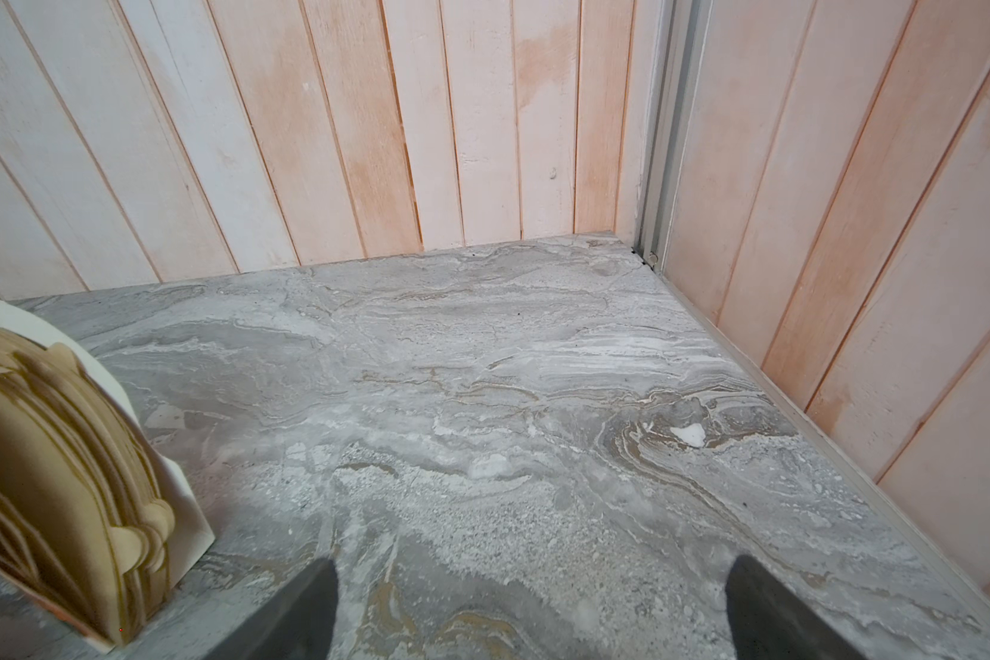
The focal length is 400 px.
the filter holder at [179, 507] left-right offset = 0.166 metres to the left
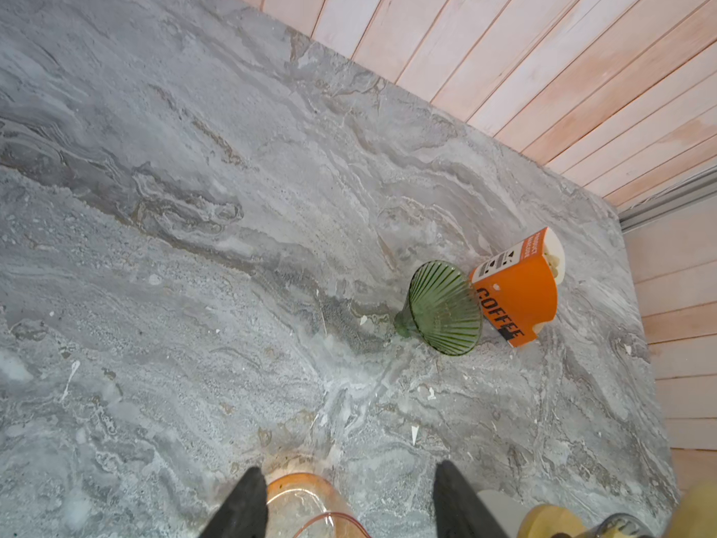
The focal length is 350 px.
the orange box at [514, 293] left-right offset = 0.215 metres to the right
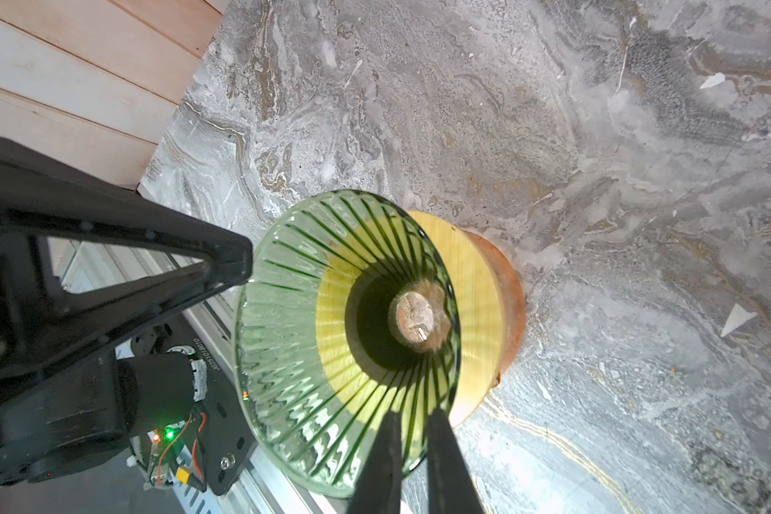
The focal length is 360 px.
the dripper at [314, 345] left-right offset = 0.043 metres to the left
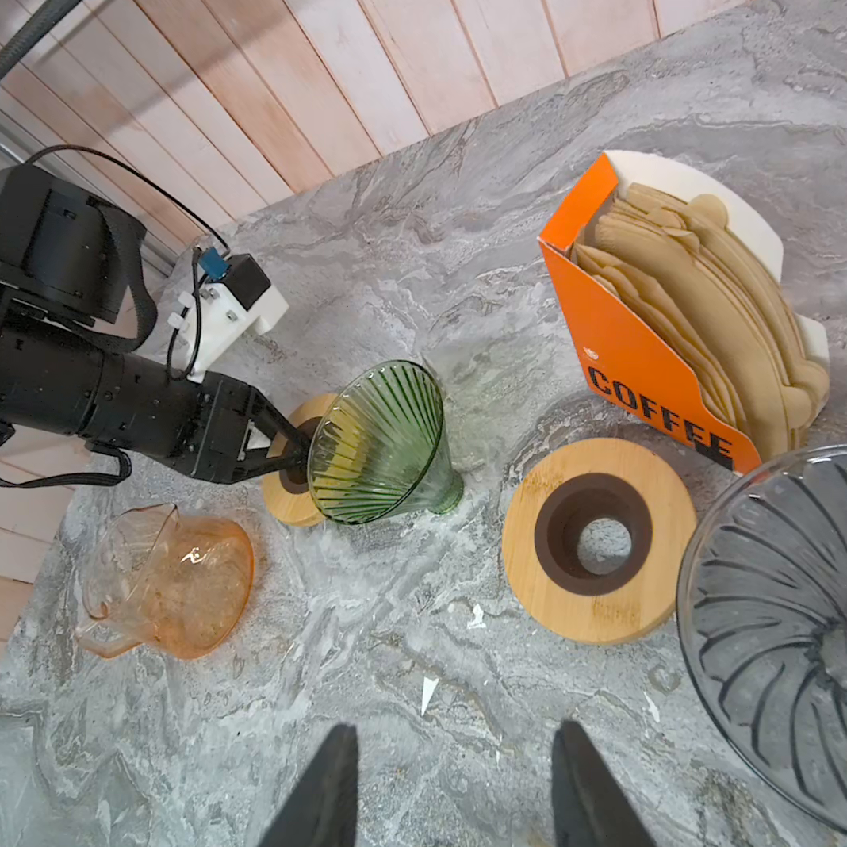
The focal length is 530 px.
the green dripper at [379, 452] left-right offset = 0.044 metres to the left
